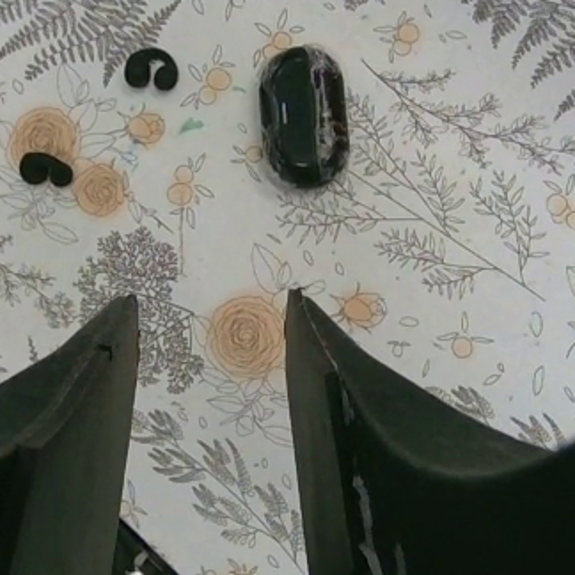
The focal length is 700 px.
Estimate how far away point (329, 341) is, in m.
0.114
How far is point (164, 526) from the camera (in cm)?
33.3
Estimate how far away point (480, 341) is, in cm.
31.2
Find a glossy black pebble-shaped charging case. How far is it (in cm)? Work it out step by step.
Location: (300, 78)
Edge pixels: (299, 46), (309, 186)
Apparent size = √((309 − 299)² + (186 − 46)²) = 140 px
True size ≈ 6.4 cm
Distance = focal length × true size / apparent size = 700 × 6.4 / 140 = 32.0 cm
